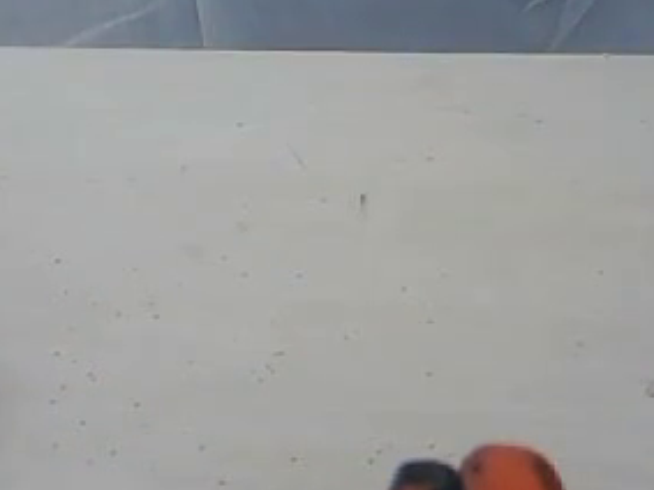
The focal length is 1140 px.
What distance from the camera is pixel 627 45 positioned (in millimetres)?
789

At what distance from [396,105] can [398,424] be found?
0.866 feet

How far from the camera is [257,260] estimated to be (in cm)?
50.3

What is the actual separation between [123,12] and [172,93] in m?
0.205

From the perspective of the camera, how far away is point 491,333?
447mm

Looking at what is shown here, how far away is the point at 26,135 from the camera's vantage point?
24.51 inches

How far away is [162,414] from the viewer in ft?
1.379

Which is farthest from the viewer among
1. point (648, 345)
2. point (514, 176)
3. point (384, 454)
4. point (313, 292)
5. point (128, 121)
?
point (128, 121)

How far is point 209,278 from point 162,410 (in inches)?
3.33

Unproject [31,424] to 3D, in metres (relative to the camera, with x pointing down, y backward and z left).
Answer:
(0.064, -0.422, 0.104)

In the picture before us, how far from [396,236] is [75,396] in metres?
0.158

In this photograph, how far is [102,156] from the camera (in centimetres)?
59.7

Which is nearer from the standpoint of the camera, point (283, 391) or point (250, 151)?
point (283, 391)

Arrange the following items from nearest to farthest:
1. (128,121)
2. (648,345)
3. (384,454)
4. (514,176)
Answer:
(384,454) < (648,345) < (514,176) < (128,121)

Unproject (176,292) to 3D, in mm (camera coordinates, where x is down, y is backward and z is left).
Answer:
(20, -487, 62)

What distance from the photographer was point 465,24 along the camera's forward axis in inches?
31.52

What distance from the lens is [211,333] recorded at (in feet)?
1.509

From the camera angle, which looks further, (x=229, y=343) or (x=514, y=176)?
(x=514, y=176)

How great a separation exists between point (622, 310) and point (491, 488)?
0.360 metres

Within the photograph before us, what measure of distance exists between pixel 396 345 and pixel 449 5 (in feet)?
1.348

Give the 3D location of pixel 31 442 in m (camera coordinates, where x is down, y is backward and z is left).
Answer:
(0.069, -0.414, 0.102)

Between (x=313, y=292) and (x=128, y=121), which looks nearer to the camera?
(x=313, y=292)

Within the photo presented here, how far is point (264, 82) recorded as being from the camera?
0.665 metres
